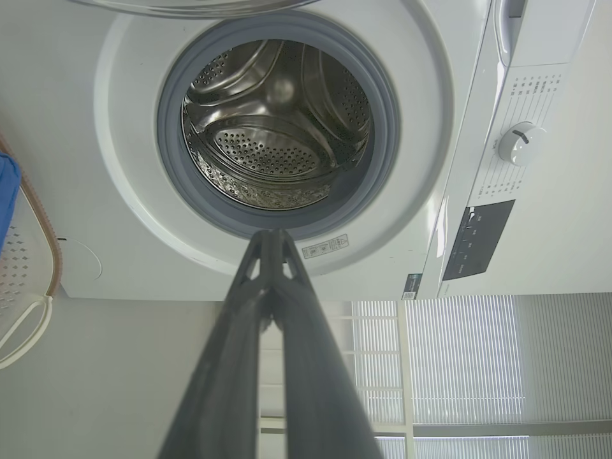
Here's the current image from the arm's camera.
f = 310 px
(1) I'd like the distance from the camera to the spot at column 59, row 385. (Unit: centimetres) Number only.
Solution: 61.5
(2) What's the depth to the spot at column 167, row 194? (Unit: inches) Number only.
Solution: 19.1
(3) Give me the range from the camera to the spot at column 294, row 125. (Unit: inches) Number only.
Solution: 31.6
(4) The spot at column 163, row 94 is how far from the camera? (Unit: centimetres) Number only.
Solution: 39.9
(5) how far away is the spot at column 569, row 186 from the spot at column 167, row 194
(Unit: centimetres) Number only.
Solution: 63.7
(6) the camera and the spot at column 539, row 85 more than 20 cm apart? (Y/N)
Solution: Y
